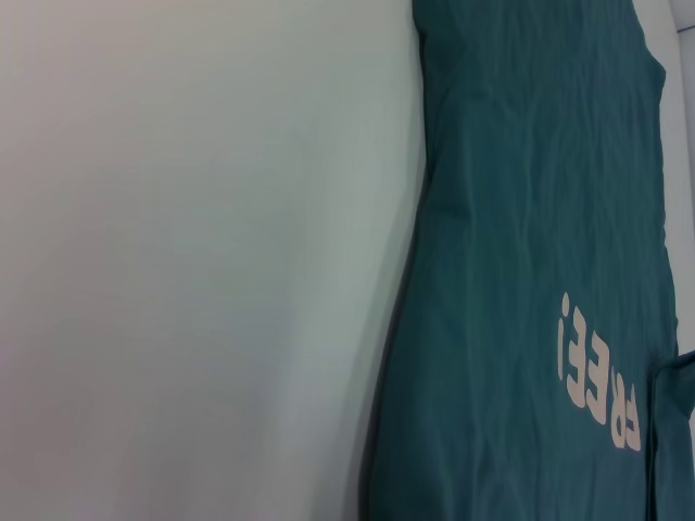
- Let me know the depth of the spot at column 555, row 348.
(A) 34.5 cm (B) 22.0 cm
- A
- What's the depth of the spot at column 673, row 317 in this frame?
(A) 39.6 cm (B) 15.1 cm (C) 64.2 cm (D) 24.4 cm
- C
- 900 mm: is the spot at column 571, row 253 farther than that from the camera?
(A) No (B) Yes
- A
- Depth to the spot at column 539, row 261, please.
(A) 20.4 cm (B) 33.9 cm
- B
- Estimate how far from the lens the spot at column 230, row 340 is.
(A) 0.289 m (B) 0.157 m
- B
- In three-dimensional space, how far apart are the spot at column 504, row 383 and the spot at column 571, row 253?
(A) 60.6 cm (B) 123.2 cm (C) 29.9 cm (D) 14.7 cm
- D
